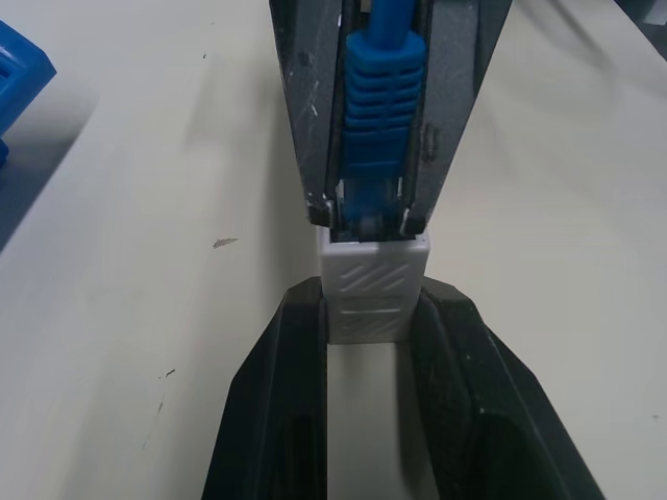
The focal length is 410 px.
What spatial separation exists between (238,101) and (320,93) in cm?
11.0

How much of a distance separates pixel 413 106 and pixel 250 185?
7.8 cm

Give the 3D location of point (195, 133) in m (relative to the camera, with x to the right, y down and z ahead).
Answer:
(-0.050, -0.043, 0.147)

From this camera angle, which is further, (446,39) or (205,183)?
(205,183)

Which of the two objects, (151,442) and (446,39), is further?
(151,442)

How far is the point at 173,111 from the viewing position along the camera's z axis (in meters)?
0.16

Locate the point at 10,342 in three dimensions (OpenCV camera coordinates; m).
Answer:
(-0.078, 0.022, 0.099)

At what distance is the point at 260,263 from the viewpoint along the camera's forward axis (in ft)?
0.36

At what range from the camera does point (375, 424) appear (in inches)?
3.33

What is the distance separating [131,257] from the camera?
0.11 metres

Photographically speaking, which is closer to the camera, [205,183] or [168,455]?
[168,455]

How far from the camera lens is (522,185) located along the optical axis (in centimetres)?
12.6

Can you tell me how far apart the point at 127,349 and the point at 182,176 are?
6.0 cm

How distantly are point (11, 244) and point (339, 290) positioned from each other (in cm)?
10.1

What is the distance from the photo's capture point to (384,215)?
0.232 ft

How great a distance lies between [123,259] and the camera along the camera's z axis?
0.11m

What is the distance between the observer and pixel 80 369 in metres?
0.10

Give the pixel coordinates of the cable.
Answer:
(377, 94)
